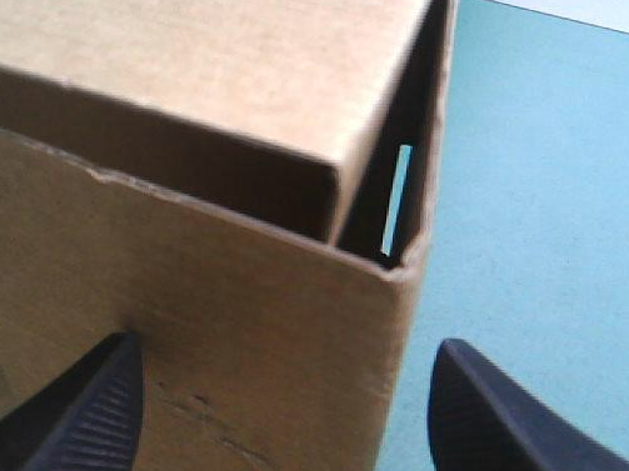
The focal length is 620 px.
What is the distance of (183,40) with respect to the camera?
10.7cm

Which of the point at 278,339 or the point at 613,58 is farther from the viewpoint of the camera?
the point at 613,58

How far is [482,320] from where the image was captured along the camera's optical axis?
11.48 inches

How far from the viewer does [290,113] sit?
95mm

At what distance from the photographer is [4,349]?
152 mm

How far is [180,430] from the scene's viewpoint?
143mm

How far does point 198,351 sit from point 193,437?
3.6 cm

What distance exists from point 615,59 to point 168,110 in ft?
1.391

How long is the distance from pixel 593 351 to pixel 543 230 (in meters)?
0.070

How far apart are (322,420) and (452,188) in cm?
25.1

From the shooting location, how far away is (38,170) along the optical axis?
9.8 centimetres

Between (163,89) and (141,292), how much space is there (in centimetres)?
3.7

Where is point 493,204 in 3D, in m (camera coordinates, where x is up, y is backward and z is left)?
(0.017, -0.339, -0.096)

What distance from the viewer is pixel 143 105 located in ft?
0.309

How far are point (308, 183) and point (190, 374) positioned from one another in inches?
2.09

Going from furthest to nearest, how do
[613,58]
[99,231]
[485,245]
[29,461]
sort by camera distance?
[613,58] > [485,245] > [99,231] > [29,461]

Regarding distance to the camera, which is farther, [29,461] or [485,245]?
[485,245]

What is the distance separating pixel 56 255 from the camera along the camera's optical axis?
114mm

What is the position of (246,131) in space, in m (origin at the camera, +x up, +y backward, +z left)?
(0.016, -0.092, 0.010)

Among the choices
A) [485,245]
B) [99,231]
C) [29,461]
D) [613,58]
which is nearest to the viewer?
[29,461]

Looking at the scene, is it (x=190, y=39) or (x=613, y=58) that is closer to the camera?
(x=190, y=39)

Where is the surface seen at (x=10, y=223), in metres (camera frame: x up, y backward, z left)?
(0.002, -0.112, 0.056)

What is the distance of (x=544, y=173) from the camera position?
0.359m
